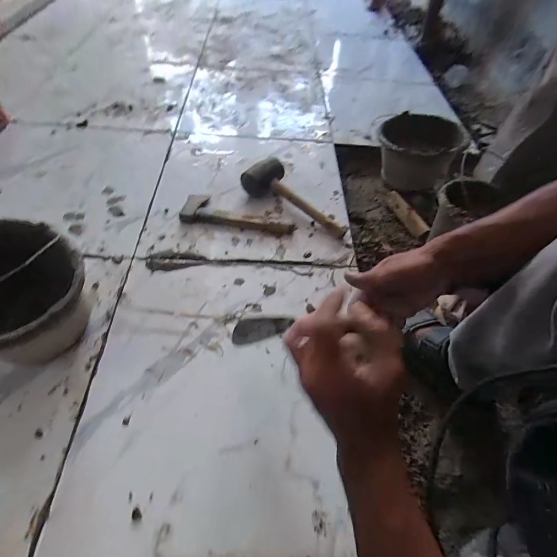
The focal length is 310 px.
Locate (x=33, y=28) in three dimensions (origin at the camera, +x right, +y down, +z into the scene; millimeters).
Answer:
(-954, -976, 1200)

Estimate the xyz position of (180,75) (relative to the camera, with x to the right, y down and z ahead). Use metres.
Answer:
(-0.382, -0.789, 1.196)

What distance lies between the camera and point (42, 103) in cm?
111.0

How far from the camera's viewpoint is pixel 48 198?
81.6 centimetres

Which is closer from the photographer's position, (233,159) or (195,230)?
(195,230)

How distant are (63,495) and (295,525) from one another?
31.9cm

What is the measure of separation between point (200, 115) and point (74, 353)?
831 mm

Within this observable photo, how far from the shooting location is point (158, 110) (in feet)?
3.347

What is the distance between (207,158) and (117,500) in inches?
32.14

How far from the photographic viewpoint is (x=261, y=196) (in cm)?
80.3

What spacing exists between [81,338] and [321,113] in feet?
3.436

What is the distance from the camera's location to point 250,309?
24.42 inches

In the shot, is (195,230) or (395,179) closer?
(195,230)

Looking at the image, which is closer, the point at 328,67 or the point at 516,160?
the point at 516,160

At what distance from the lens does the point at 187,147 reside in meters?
0.905

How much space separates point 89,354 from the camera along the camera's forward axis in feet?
1.787

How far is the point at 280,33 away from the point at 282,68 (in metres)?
0.317

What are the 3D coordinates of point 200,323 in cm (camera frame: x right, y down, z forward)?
(-15.1, 8.6, 59.3)

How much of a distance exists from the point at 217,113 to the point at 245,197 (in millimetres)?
422

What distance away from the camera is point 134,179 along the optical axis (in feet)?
2.719

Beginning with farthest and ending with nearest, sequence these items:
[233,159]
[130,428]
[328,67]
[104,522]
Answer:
[328,67] → [233,159] → [130,428] → [104,522]

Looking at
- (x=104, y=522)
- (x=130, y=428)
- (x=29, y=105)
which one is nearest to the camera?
(x=104, y=522)

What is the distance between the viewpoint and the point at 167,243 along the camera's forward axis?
71.2cm
